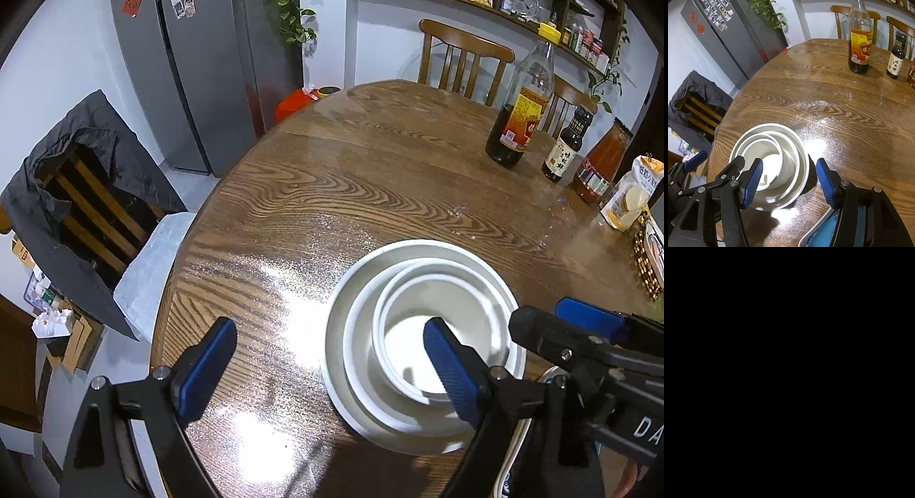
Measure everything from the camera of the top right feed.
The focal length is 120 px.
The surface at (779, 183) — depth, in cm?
14.4cm.
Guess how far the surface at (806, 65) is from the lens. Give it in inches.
The depth is 13.4in.
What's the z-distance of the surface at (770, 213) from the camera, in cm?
Close to 16.6cm.
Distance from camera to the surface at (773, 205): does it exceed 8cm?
Yes
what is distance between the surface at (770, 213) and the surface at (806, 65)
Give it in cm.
Roughly 40.2cm in a straight line.
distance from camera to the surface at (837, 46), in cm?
About 36.7cm.
